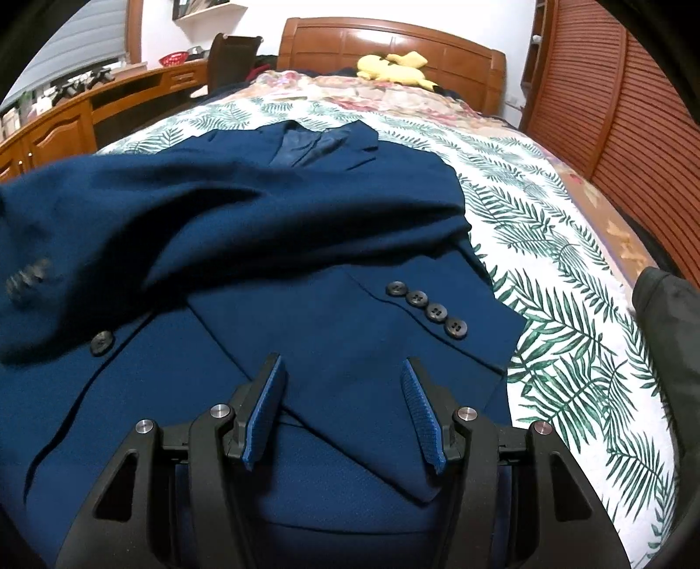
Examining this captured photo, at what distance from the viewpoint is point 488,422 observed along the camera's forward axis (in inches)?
2.65

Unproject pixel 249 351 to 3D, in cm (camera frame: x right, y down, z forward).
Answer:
(-4.5, 2.9, 12.3)

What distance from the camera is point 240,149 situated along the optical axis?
33.5cm

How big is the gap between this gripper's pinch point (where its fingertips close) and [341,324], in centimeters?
2.2

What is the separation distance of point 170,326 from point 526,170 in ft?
2.120

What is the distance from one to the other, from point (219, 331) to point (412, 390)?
0.099 meters

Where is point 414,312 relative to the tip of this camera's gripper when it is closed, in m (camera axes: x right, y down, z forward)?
(0.040, -0.024, 0.020)

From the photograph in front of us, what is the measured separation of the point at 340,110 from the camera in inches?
25.31

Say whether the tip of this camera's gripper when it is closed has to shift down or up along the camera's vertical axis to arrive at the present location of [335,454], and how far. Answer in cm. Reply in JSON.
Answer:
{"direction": "down", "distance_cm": 2.9}

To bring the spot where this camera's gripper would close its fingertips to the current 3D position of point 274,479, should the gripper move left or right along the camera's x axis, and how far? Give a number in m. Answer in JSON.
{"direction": "left", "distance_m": 0.028}

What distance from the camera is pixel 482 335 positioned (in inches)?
5.38

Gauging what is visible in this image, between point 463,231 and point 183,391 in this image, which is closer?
point 183,391

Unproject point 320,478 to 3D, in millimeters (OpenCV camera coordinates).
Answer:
(-8, 73, 85)

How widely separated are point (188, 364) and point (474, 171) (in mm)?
467

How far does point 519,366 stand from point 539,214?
0.925 feet

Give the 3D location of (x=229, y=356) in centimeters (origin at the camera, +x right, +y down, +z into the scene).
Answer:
(-5.6, 3.3, 12.3)

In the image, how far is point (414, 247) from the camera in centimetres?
18.6

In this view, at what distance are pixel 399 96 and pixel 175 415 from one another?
4.569 feet

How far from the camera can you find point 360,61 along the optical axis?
3.630 feet

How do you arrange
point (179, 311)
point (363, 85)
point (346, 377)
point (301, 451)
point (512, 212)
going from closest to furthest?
point (301, 451), point (346, 377), point (179, 311), point (512, 212), point (363, 85)

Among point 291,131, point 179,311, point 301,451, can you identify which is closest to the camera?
point 301,451

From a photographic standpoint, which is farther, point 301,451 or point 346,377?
point 346,377

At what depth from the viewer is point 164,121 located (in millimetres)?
594

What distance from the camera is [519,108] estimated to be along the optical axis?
3.972 feet

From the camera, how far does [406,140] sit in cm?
46.5

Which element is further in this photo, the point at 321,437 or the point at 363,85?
the point at 363,85

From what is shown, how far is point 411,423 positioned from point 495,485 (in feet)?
0.181
